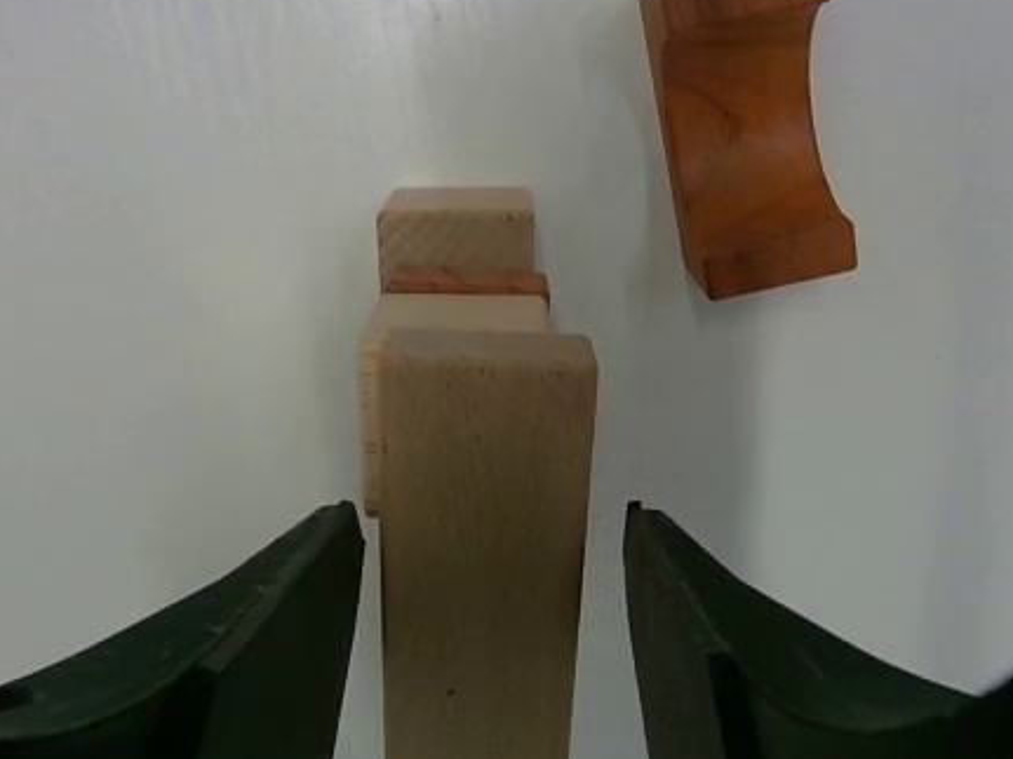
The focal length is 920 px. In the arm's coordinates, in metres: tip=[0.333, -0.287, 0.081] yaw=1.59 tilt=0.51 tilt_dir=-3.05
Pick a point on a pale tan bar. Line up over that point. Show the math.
Pale tan bar: at (487, 607)
Going straight down, the gripper lands at: (489, 531)
Gap right in the image ≈ 0.001 m
Gap up in the image ≈ -0.005 m
Image right, in the arm's axes = (cos(yaw), sin(yaw)) = (cos(1.59), sin(1.59)) = (-0.019, 1.000)
Image up, in the arm's axes = (-sin(yaw), cos(yaw)) = (-1.000, -0.019)
Move = gap right * image right + gap up * image up = 0.001 * (-0.019, 1.000) + (-0.005) * (-1.000, -0.019) = (0.005, 0.001) m
New position = tip + move = (0.333, -0.287) + (0.005, 0.001) = (0.338, -0.286) m
Distance to move = sqrt(0.005^2 + 0.001^2) = 0.005 m
Lined up to begin with (within 0.02 m)? 0.005 < 0.02, so yes
